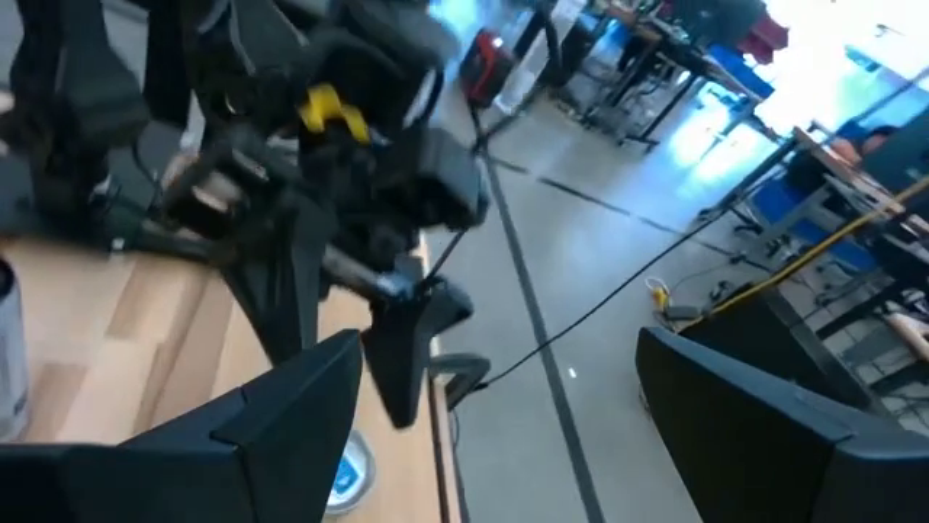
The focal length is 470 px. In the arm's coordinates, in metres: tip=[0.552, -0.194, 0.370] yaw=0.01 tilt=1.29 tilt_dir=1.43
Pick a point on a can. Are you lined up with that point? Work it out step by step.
Can: at (353, 481)
Spot straight below the gripper: below the picture
Gap right in the picture ~ 0.051 m
Gap up in the picture ~ 0.110 m
Picture right, in the arm's axes = (cos(yaw), sin(yaw)) = (cos(0.01), sin(0.01)) = (1.000, 0.010)
Picture up, in the arm's axes = (-sin(yaw), cos(yaw)) = (-0.010, 1.000)
Move = gap right * picture right + gap up * picture up = 0.051 * (1.000, 0.010) + 0.110 * (-0.010, 1.000) = (0.050, 0.111) m
New position = tip + move = (0.552, -0.194) + (0.050, 0.111) = (0.602, -0.083) m
Length of the move = sqrt(0.050**2 + 0.111**2) = 0.122 m
Lined up (within 0.02 m)? 0.122 >= 0.02, so no
